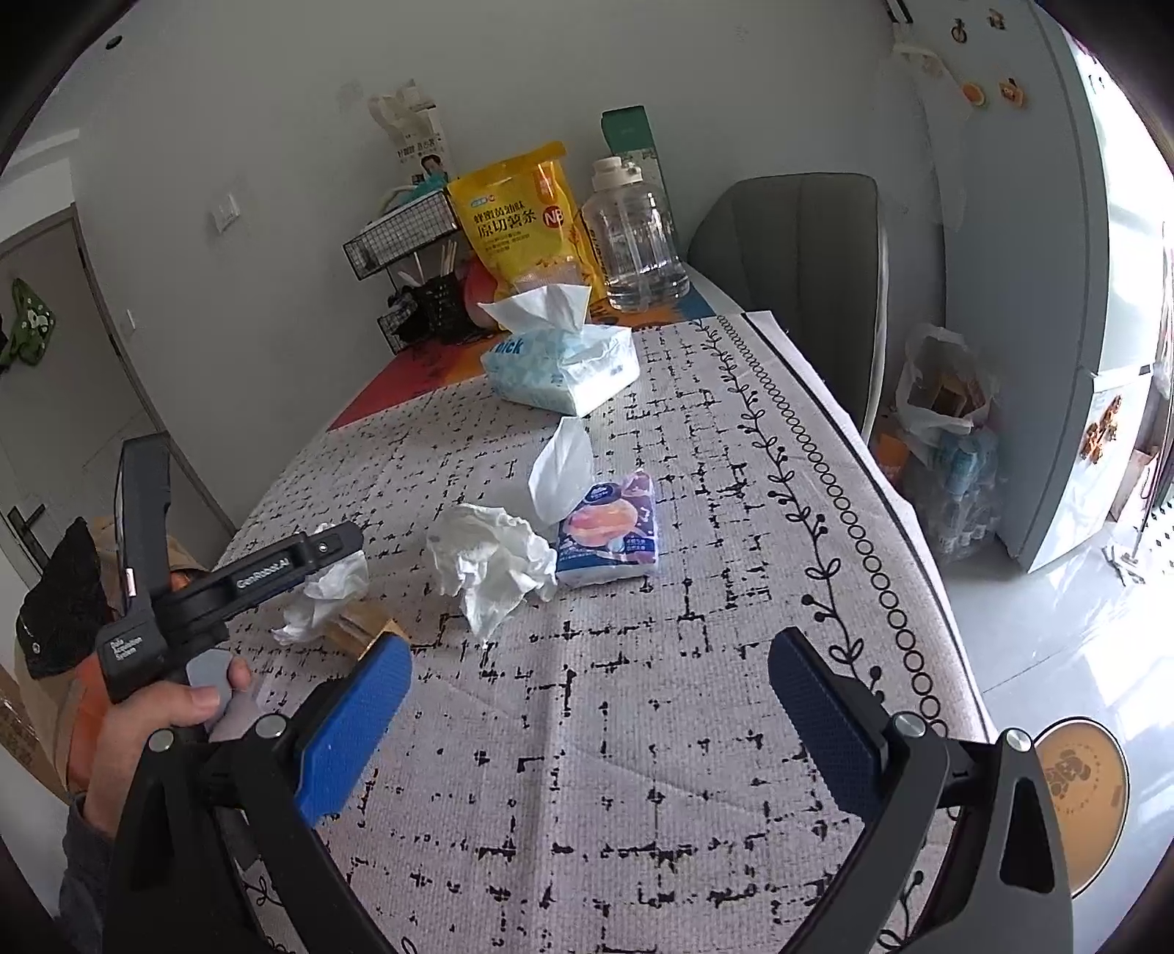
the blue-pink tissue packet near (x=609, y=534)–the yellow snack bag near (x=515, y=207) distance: 61.3 cm
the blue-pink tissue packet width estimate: 5.3 cm
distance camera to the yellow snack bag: 59.3 cm
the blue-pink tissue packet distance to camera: 23.9 cm
